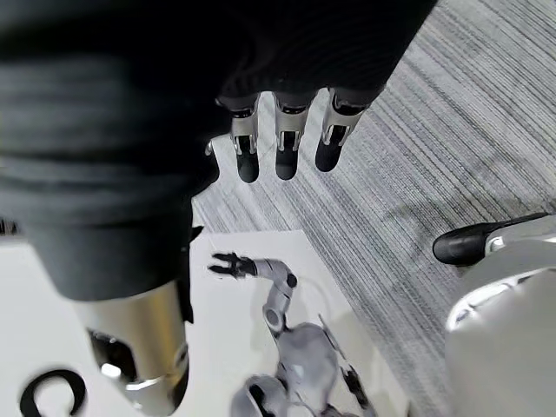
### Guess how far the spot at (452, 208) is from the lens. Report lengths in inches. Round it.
20 inches

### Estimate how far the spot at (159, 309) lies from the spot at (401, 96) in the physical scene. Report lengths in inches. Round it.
25 inches

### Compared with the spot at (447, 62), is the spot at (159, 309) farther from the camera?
no

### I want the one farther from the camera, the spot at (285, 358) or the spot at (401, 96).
the spot at (401, 96)

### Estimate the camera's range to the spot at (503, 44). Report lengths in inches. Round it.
18 inches

